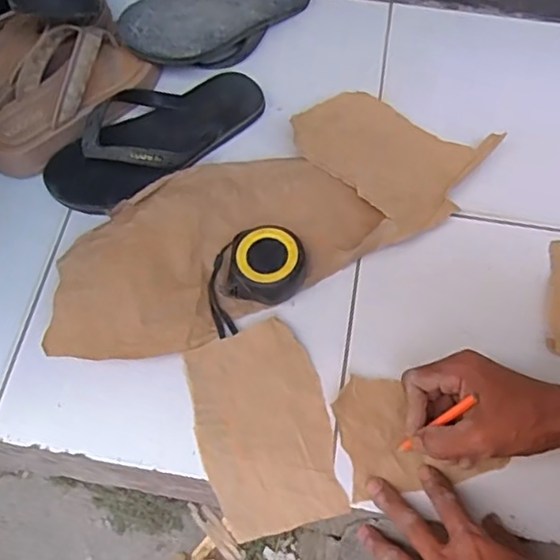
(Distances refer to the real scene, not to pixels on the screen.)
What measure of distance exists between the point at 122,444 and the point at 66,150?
1.025ft

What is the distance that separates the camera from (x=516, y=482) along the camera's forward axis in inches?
19.80

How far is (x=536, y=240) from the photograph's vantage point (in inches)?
24.11

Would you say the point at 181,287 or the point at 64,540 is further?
the point at 64,540

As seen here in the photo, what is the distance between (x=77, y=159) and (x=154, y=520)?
0.402 m

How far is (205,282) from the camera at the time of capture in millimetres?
574

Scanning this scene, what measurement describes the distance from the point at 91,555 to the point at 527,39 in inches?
31.42

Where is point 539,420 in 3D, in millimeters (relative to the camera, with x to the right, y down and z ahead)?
(196, 106, 451)

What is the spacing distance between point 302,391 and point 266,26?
0.432 m

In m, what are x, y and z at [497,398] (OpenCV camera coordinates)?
(0.168, 0.091, 0.462)

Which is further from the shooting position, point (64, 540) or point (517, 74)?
point (517, 74)

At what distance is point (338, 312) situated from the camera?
575 mm

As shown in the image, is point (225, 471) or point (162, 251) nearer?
point (225, 471)

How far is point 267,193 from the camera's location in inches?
24.11

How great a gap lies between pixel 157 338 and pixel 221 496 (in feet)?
0.486

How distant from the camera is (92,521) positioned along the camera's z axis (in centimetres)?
66.5

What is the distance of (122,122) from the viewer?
2.098 feet

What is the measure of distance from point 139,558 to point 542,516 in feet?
1.368

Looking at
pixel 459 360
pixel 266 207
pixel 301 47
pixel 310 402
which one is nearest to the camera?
pixel 459 360

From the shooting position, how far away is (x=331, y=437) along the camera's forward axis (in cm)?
52.7

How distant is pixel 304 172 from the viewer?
620 mm

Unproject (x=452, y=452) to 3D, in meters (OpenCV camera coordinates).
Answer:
(0.132, 0.132, 0.459)

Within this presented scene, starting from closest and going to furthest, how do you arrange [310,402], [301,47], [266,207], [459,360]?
[459,360] < [310,402] < [266,207] < [301,47]
